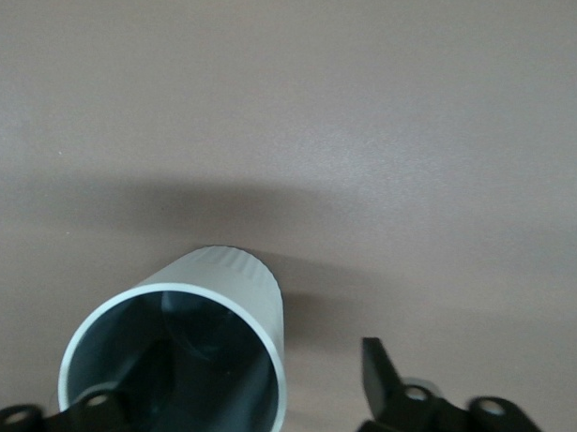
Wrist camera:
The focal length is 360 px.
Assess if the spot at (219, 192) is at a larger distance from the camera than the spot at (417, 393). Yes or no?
yes

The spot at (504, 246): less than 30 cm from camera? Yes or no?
yes

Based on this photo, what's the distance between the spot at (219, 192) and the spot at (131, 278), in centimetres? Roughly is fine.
8 cm

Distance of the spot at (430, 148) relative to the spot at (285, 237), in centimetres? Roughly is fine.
10 cm

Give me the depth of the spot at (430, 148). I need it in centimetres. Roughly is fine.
21 cm

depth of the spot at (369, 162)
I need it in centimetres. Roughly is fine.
22 cm

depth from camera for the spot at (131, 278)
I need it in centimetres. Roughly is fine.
23 cm

